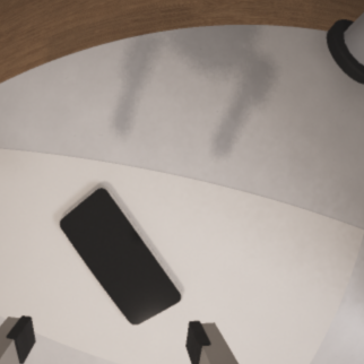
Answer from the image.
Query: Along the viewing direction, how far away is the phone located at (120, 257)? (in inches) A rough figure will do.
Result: Roughly 10 in from the viewpoint.
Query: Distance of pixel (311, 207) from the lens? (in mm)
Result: It's roughly 260 mm from the lens.
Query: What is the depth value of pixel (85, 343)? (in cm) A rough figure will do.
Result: 26 cm or so.
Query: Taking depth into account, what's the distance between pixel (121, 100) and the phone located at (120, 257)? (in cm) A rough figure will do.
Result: I get 17 cm.
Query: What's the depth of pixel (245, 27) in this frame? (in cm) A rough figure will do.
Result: Looks like 27 cm.
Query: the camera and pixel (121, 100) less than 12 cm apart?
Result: No.
